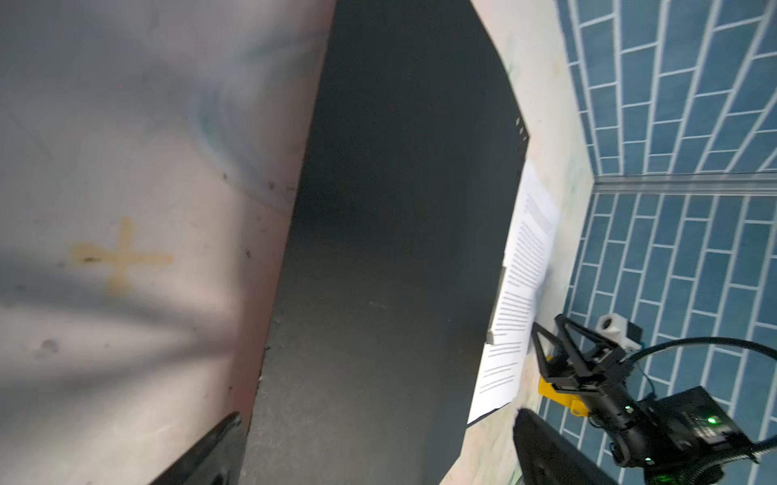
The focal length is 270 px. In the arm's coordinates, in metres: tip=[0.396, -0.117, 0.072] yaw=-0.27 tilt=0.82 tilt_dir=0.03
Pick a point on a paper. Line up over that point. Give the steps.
Paper: pixel (535, 213)
Where the gripper would land: (301, 361)
Gap right in the image: about 0.377 m
Gap up in the image: about 0.042 m
Image right, in the arm's axes = (cos(yaw), sin(yaw)) = (cos(-0.27), sin(-0.27)) = (0.964, -0.267)
Image up, in the arm's axes = (-sin(yaw), cos(yaw)) = (0.267, 0.964)
Move = gap right * image right + gap up * image up = 0.377 * (0.964, -0.267) + 0.042 * (0.267, 0.964) = (0.375, -0.060) m
New position = tip + move = (0.396, -0.117) + (0.375, -0.060) = (0.771, -0.177) m
Length of the move = sqrt(0.375^2 + (-0.060)^2) = 0.380 m
Lined up before the move (within 0.02 m)? 0.380 >= 0.02, so no
